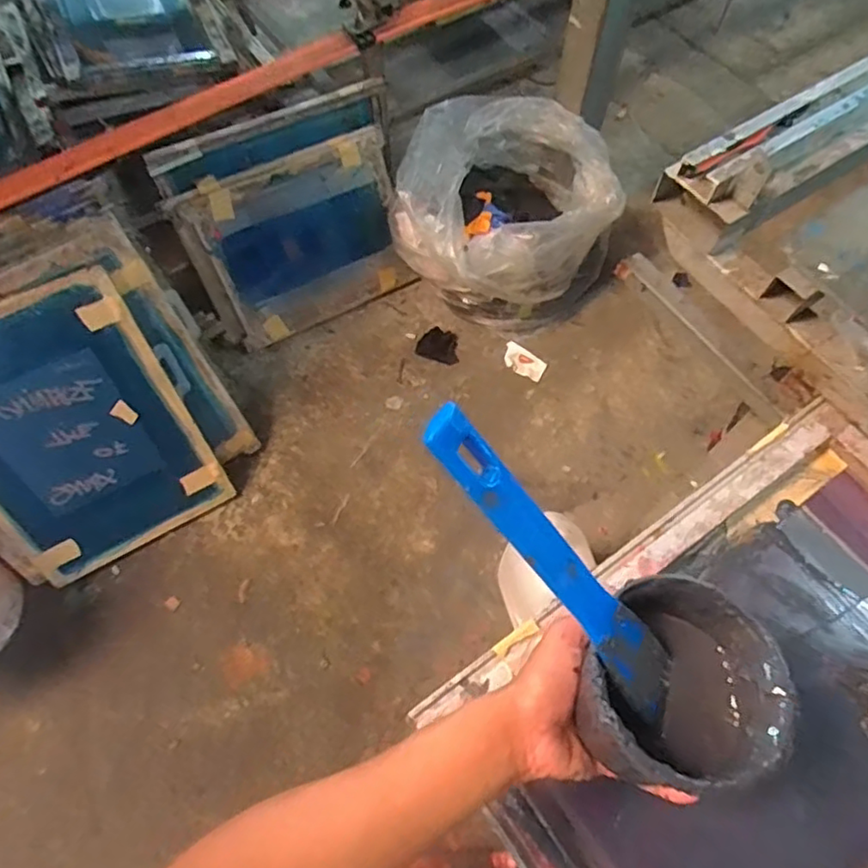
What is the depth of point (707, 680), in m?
0.34
